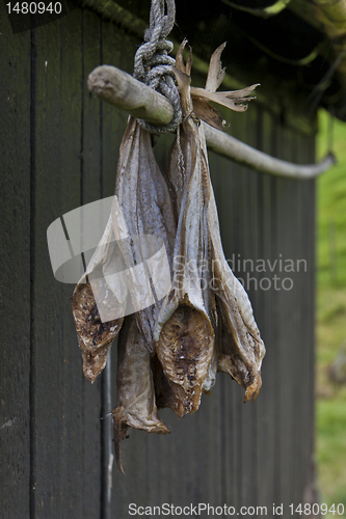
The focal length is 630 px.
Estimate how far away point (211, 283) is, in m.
1.076
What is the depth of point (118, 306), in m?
1.026
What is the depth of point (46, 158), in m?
1.358
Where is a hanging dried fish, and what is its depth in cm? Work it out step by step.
Pixel: (189, 272)
Endpoints: (183, 415), (189, 63)
Apparent size = sqrt((189 - 183)^2 + (415 - 63)^2) = 352 px
True size: about 57.1 cm
Depth = focal length * true size / apparent size = 630 * 57.1 / 352 = 102.2 cm
